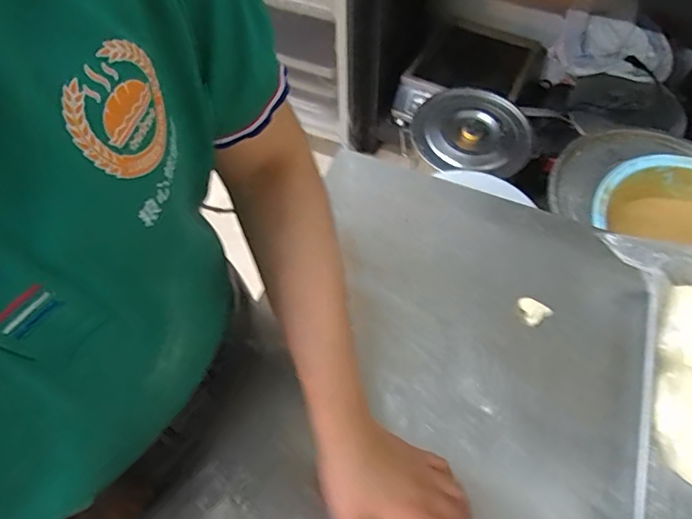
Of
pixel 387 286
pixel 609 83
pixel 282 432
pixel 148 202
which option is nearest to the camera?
pixel 148 202

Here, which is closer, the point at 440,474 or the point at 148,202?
the point at 148,202

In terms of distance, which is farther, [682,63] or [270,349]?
[682,63]

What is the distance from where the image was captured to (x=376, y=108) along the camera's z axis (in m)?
1.56

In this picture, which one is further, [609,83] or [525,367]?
[609,83]

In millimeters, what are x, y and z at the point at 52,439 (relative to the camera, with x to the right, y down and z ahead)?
(-135, 83, 239)

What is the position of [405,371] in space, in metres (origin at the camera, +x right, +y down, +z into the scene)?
(0.062, 0.115, 0.505)

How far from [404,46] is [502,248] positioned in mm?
1140

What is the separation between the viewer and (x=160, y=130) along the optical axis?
233 mm

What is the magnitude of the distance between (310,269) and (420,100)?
4.450ft

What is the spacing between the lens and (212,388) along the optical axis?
0.50m

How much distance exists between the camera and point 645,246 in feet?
1.69

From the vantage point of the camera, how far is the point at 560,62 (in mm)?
1560

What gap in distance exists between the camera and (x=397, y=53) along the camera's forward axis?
1515 mm

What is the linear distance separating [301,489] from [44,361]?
0.31 meters

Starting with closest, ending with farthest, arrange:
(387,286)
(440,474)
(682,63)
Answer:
(440,474)
(387,286)
(682,63)

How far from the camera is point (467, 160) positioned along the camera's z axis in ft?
4.07

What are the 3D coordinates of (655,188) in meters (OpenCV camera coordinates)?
(0.657, -0.151, 1.013)

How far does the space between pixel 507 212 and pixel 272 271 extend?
1.185ft

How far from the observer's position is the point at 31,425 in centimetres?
22.1

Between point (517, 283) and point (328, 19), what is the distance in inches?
37.98

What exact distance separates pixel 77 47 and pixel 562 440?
0.49m

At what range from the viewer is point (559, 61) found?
5.123 feet
